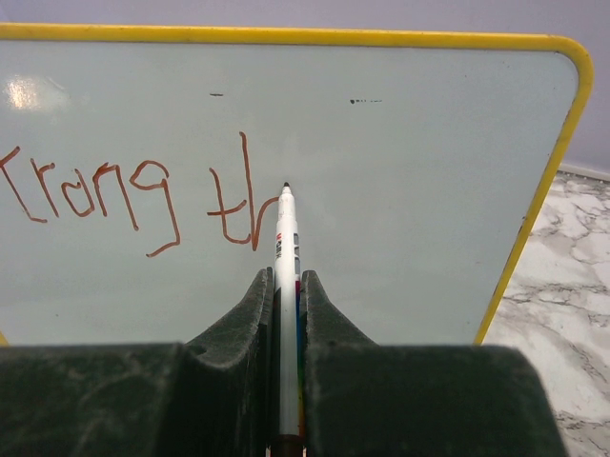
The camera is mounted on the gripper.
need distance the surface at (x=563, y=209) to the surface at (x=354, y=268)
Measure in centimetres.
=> 40.6
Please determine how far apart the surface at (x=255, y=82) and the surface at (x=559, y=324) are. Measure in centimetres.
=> 39.6
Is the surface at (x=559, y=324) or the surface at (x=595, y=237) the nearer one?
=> surface at (x=559, y=324)
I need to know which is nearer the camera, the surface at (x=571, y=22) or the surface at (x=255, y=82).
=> surface at (x=255, y=82)
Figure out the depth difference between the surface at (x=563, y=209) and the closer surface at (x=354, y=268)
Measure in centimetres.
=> 25.5
